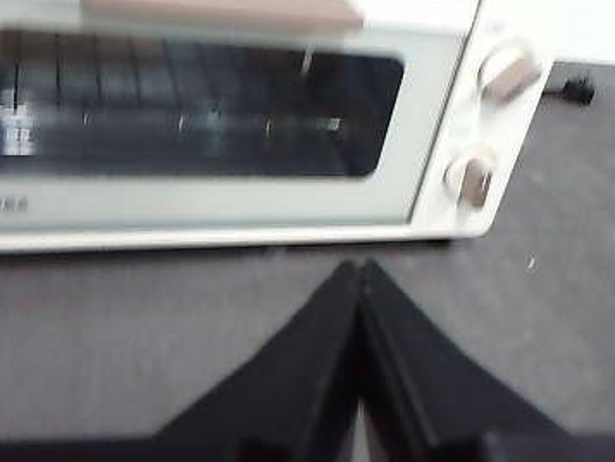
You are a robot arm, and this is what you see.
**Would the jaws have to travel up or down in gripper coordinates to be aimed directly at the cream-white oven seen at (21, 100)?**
down

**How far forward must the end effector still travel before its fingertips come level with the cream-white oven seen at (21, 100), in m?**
0.272

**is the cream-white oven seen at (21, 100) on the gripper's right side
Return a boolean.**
false

